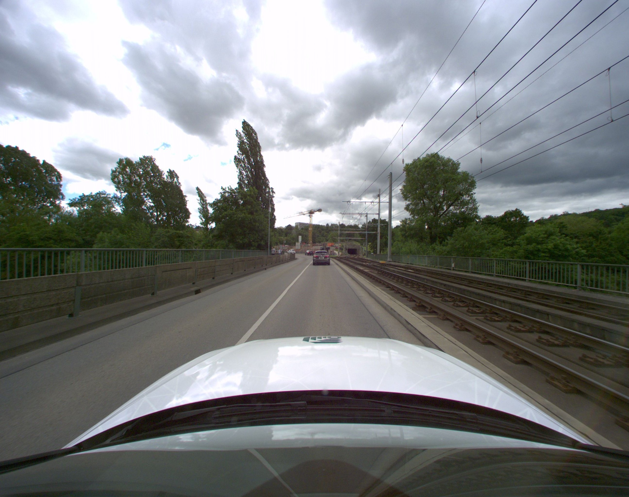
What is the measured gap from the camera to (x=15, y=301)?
142 inches

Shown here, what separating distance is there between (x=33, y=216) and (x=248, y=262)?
52.4 meters

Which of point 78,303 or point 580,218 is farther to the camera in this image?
point 580,218

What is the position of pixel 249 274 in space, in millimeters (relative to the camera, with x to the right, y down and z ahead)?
(-4154, 1603, 14169)

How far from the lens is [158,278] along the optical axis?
6.80 m

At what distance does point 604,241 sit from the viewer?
35310 millimetres

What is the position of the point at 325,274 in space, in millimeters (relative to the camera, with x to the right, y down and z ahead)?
(417, 1654, 14454)

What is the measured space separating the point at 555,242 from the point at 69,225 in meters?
78.7

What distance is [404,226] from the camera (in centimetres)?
5723

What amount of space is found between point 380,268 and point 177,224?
152 feet

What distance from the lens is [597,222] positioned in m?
45.9

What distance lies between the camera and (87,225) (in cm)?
4418

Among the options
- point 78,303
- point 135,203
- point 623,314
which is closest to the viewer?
point 78,303

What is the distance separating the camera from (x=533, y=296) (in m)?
8.09

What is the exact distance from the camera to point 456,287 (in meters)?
8.72

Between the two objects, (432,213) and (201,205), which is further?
(201,205)

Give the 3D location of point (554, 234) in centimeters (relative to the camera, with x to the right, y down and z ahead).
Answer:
(3463, -191, 3463)

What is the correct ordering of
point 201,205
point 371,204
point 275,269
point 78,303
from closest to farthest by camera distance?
point 78,303, point 275,269, point 371,204, point 201,205

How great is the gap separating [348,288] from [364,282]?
885mm

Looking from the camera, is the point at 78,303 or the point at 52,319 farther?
the point at 78,303

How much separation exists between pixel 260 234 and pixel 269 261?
11.7m

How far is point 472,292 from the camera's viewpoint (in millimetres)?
7787

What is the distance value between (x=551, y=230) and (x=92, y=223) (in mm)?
75301
